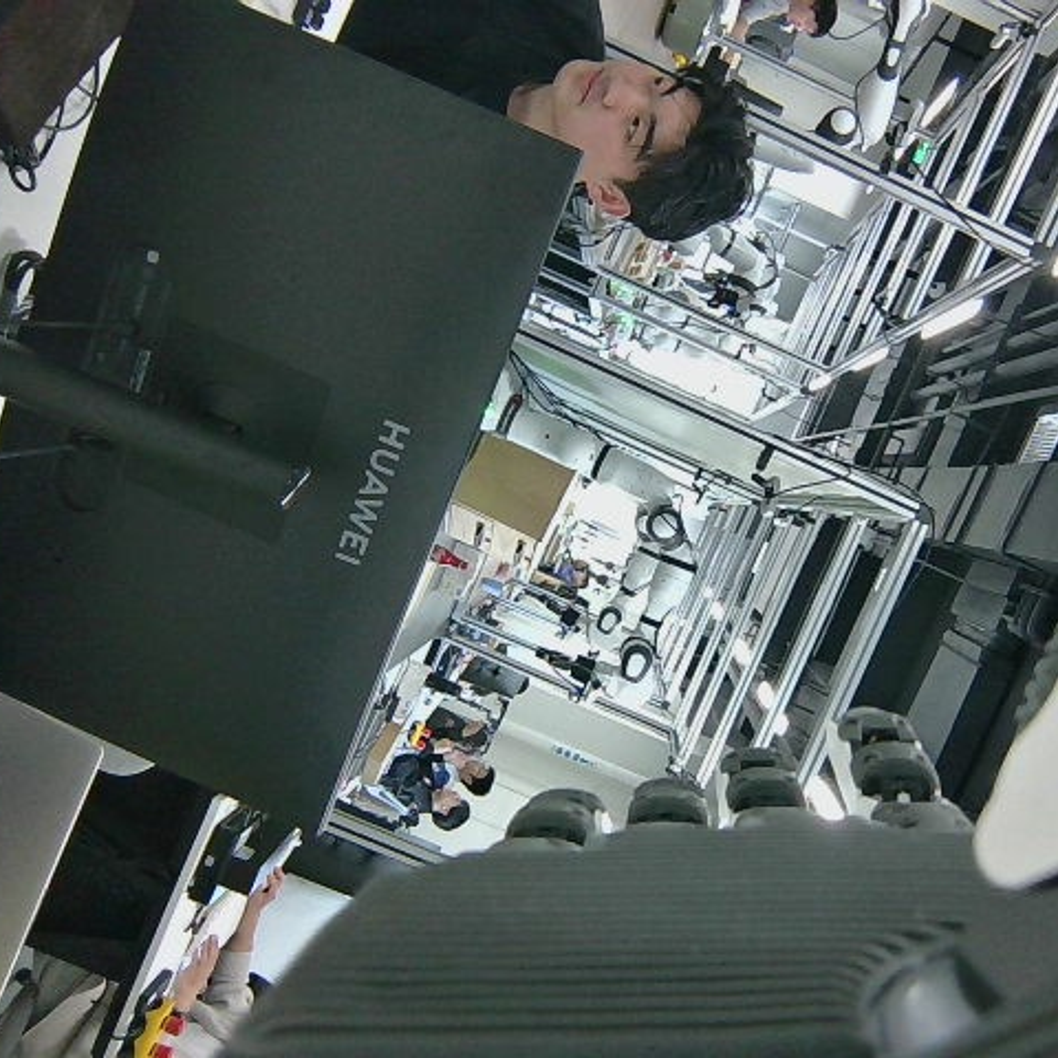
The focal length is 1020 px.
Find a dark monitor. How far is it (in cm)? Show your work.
Location: (347, 221)
Edges: (104, 737), (368, 59)
Apparent size = sqrt((368 - 104)^2 + (737 - 59)^2) = 728 px
True size: about 52.4 cm
Distance from the camera = focal length * true size / apparent size = 1020 * 52.4 / 728 = 73.4 cm
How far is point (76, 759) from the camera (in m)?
0.82
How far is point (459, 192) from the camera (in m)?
0.67
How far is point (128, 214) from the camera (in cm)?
69.1
